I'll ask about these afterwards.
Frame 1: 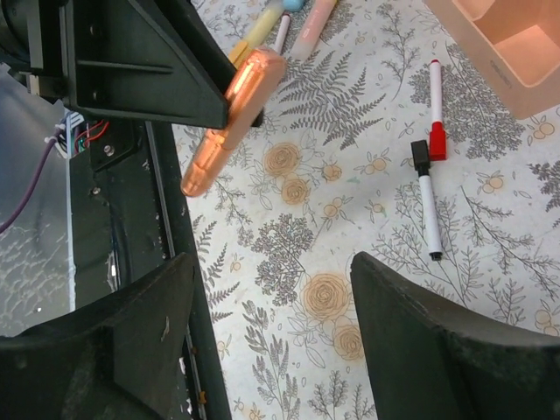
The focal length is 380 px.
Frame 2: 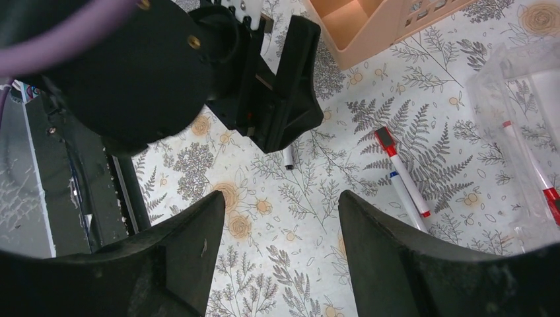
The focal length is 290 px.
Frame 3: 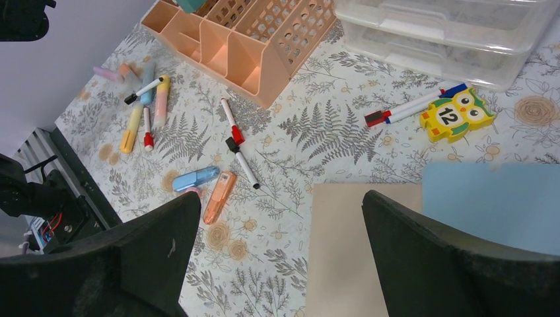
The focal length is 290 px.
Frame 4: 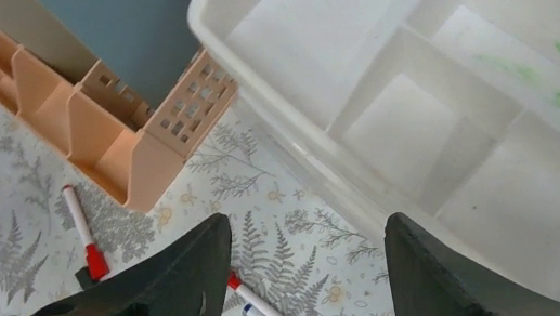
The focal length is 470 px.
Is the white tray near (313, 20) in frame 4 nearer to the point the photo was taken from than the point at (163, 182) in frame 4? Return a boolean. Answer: True
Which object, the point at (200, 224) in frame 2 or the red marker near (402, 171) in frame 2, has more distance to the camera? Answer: red marker near (402, 171) in frame 2
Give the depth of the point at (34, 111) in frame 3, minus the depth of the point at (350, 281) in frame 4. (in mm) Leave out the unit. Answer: 323
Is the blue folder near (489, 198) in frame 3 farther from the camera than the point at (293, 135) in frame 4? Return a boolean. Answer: True
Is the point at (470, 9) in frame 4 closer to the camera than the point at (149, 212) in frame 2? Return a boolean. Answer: True
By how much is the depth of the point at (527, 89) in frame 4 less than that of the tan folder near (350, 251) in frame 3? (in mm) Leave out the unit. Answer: 116
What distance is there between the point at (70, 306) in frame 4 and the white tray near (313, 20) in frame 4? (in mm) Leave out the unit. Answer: 211
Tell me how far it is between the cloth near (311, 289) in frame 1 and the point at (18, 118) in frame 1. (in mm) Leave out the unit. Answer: 583
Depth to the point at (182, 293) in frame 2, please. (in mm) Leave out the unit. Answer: 89
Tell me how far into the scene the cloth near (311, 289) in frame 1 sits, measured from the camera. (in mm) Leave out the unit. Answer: 325
